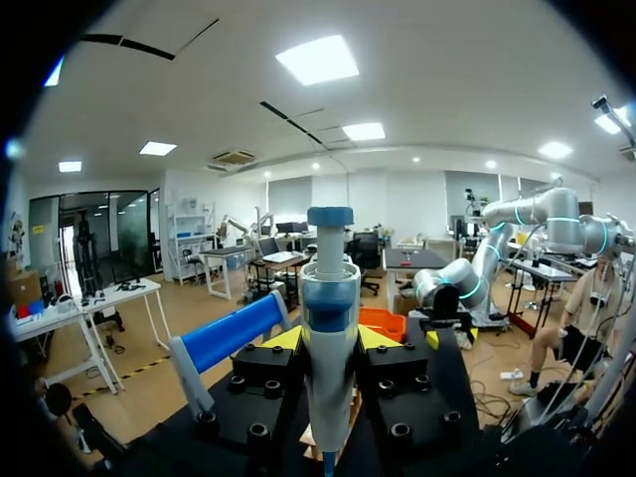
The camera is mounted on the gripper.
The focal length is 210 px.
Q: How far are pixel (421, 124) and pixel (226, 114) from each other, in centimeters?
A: Approximately 273.1 centimeters.
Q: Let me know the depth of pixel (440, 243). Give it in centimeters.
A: 457.4 centimeters.
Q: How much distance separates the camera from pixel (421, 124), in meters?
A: I'd say 2.520 meters.
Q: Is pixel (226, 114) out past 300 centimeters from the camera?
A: nope
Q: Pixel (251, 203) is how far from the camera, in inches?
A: Estimated at 235.0 inches.
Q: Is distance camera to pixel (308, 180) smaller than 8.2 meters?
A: yep
